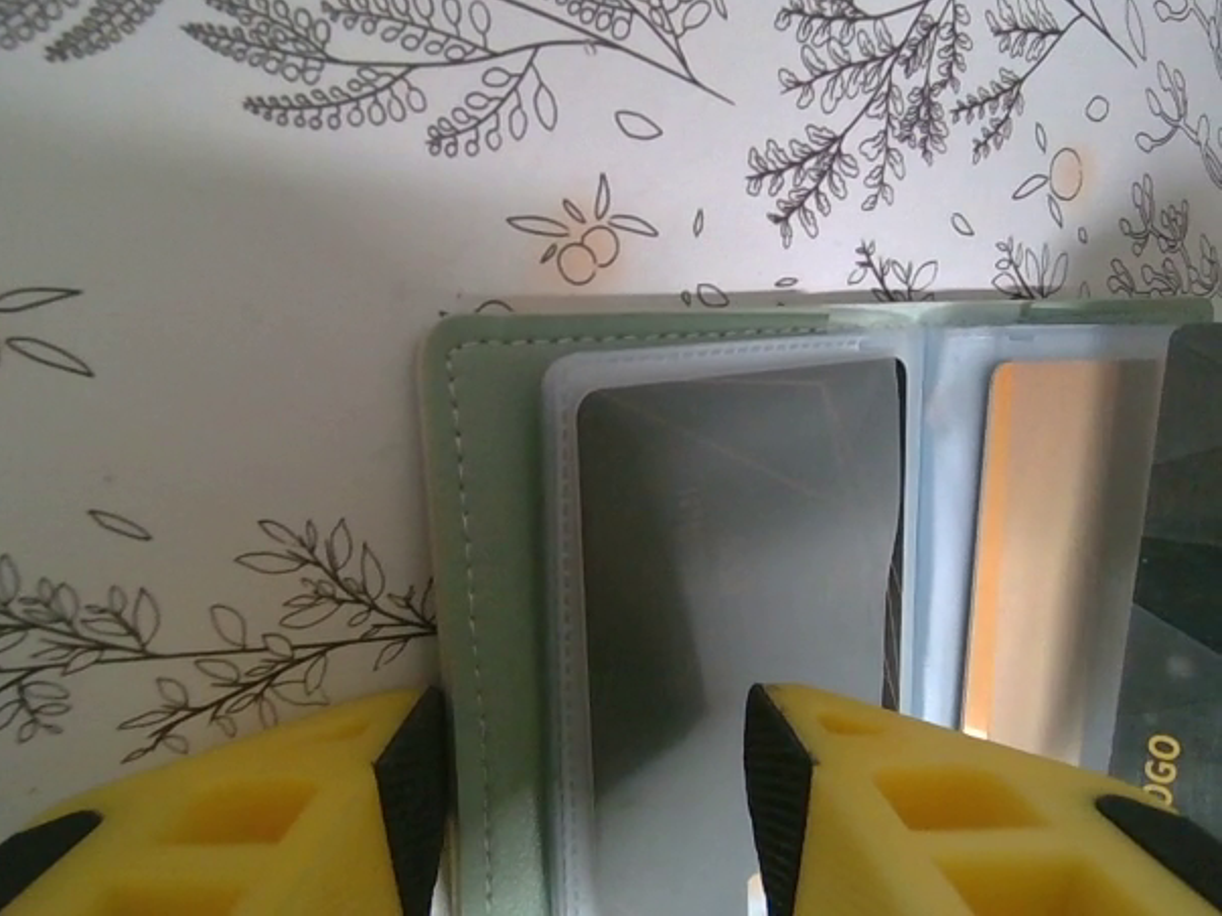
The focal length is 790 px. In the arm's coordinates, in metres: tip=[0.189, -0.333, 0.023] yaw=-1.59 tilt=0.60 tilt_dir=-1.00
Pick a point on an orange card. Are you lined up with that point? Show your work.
Orange card: pixel (1050, 531)
Spot straight below the gripper: (594, 718)
Offset right in the image ≈ 0.085 m
Offset up in the image ≈ 0.012 m
Image right, in the arm's axes = (cos(yaw), sin(yaw)) = (cos(-1.59), sin(-1.59)) = (-0.019, -1.000)
Image up, in the arm's axes = (-sin(yaw), cos(yaw)) = (1.000, -0.019)
Move = offset right × image right + offset up × image up = 0.085 × (-0.019, -1.000) + 0.012 × (1.000, -0.019) = (0.010, -0.085) m
Target = tip + move = (0.189, -0.333) + (0.010, -0.085) = (0.199, -0.418) m
Length of the move = √(0.010² + (-0.085)²) = 0.086 m
Lined up (within 0.02 m)? 0.086 ≥ 0.02, so no
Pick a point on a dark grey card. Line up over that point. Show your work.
Dark grey card: pixel (736, 531)
Spot straight below the gripper: (594, 718)
Offset right in the image ≈ 0.021 m
Offset up in the image ≈ 0.020 m
Image right, in the arm's axes = (cos(yaw), sin(yaw)) = (cos(-1.59), sin(-1.59)) = (-0.019, -1.000)
Image up, in the arm's axes = (-sin(yaw), cos(yaw)) = (1.000, -0.019)
Move = offset right × image right + offset up × image up = 0.021 × (-0.019, -1.000) + 0.020 × (1.000, -0.019) = (0.020, -0.021) m
Target = tip + move = (0.189, -0.333) + (0.020, -0.021) = (0.209, -0.354) m
Length of the move = √(0.020² + (-0.021)²) = 0.029 m
Lined up before the move (within 0.02 m)? 0.029 ≥ 0.02, so no
